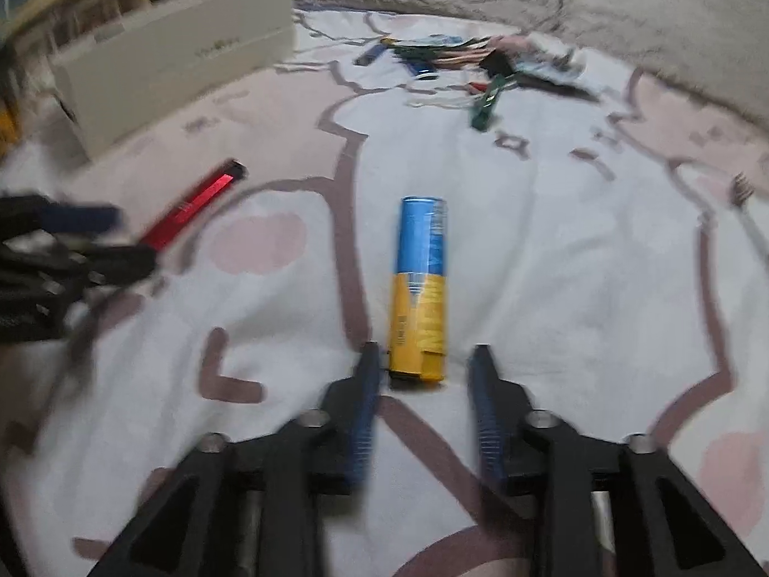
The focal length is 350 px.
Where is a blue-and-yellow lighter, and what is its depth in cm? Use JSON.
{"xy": [419, 285], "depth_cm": 12.1}
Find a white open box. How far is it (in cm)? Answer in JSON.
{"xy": [191, 46], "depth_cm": 23.9}
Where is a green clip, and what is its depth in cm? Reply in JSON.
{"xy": [486, 104], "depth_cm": 21.9}
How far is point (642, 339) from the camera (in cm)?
11.6
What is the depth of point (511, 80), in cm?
30.1
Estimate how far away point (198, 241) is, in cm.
13.4
